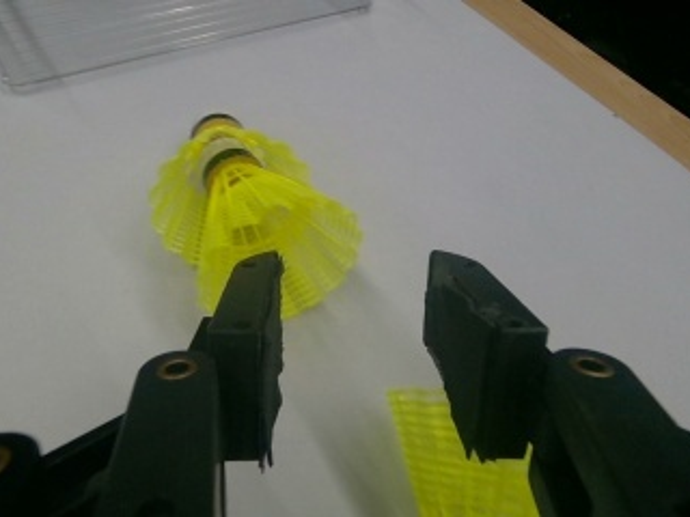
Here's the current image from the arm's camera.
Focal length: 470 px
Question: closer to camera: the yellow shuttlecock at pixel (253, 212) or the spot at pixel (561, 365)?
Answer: The spot at pixel (561, 365).

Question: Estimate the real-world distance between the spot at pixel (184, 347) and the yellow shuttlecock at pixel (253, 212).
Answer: 2.3 inches.

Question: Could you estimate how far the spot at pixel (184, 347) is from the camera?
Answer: 7.1 inches.

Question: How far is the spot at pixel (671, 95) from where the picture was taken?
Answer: 60.4 inches.

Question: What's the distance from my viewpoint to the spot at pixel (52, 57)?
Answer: 10.0 inches.

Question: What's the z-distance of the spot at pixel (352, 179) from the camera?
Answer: 9.8 inches.

